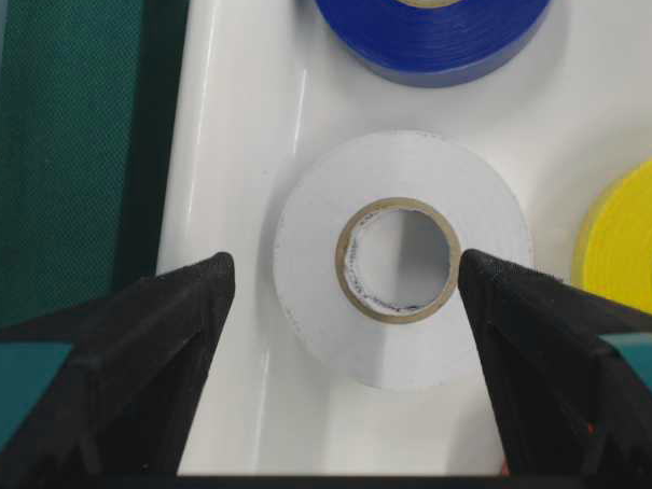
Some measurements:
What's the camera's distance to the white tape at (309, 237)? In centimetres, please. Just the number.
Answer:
20.5
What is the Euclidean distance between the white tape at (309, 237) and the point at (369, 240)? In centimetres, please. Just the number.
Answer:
2.2
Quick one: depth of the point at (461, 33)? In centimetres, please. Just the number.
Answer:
19.6
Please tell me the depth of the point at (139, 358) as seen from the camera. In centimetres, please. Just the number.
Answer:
10.9
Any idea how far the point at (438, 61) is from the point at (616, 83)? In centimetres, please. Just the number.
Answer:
5.5
